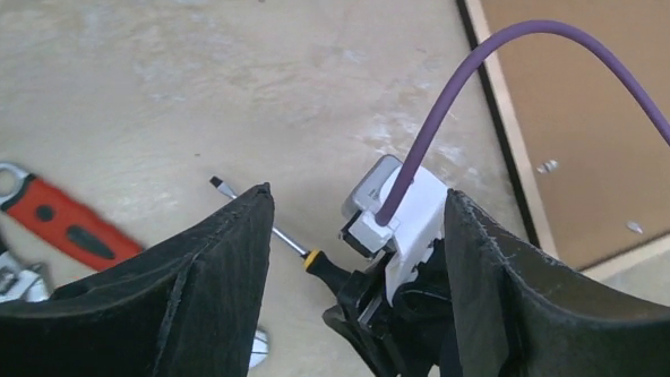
Question: The screwdriver, relative to the gripper: left side or right side?
Answer: left

Question: What's the distance from my viewpoint to the screwdriver (inches)? Roughly is fine. Digits only.
Answer: 15

